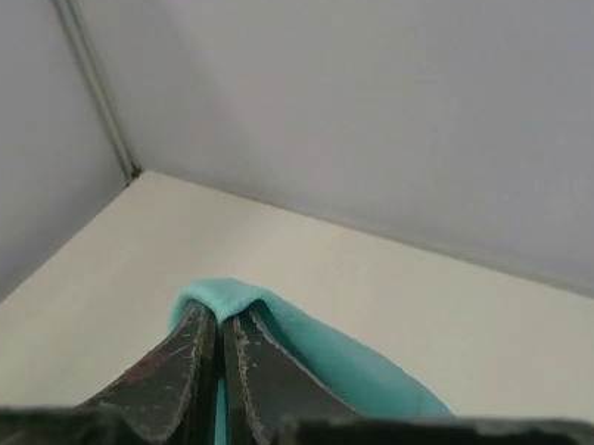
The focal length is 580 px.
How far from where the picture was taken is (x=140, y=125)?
1058 millimetres

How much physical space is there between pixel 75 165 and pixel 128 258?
0.242 m

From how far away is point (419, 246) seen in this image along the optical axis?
872mm

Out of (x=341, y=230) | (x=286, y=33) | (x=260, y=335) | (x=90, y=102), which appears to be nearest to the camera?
(x=260, y=335)

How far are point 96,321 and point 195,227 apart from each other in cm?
23.0

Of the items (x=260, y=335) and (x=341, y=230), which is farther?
(x=341, y=230)

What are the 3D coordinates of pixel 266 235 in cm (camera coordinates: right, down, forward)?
(-5.1, 2.0, 93.7)

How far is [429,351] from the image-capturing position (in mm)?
738

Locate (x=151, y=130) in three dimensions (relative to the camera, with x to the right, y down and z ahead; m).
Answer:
(-0.271, -0.171, 1.052)

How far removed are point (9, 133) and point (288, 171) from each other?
46.3 cm

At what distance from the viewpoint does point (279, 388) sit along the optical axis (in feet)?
0.276

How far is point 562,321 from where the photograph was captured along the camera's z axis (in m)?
0.746

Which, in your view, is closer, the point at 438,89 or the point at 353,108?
the point at 438,89

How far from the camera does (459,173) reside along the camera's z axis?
0.772 metres

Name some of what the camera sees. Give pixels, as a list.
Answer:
- teal t-shirt (355, 370)

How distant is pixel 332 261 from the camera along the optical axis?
87.3 centimetres

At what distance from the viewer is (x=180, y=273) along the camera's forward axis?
0.896 metres

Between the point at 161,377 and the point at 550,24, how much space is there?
62.1 centimetres
